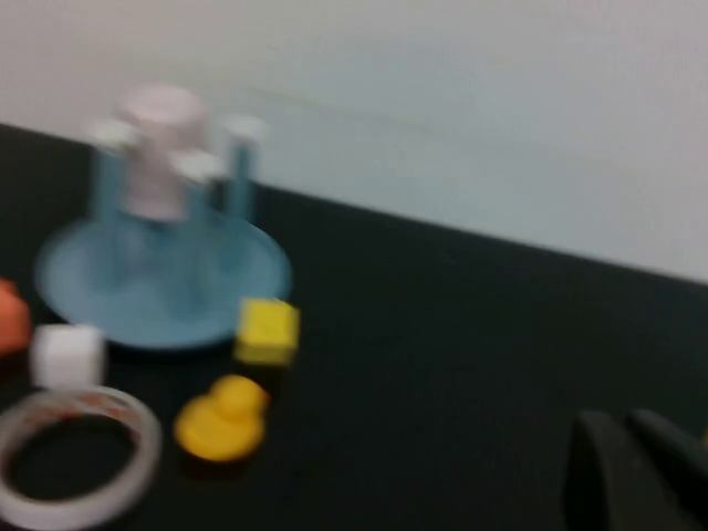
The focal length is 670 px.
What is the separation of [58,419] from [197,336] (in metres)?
0.09

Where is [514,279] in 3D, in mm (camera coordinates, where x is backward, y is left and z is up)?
(-511, -130, -5)

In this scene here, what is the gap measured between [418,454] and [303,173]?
0.26m

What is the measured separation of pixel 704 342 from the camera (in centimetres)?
49.2

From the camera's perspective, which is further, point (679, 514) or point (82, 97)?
point (82, 97)

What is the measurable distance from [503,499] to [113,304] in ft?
0.82

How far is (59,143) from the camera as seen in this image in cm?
54.1

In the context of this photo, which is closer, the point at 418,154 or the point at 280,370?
the point at 280,370

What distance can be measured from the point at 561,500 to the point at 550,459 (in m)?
0.03

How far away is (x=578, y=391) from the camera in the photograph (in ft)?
1.41

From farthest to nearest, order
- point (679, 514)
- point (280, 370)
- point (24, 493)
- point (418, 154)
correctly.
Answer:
point (418, 154) → point (280, 370) → point (24, 493) → point (679, 514)

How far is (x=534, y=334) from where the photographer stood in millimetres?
465

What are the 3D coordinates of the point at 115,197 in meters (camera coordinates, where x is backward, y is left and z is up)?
(-0.387, 0.132, 0.044)

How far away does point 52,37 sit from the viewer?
1.695ft

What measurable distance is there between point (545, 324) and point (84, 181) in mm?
355

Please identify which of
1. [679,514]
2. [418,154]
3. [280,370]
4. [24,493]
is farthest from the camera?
[418,154]

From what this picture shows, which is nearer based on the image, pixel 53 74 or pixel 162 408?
pixel 162 408

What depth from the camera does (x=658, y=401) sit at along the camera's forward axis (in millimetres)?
436

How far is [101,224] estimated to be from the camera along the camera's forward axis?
38.8 cm

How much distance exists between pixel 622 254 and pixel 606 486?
1.620ft

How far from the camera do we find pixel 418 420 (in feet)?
1.27

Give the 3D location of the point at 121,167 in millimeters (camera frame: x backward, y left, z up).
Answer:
(-384, 128, 61)

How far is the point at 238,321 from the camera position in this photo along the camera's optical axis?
0.42 meters
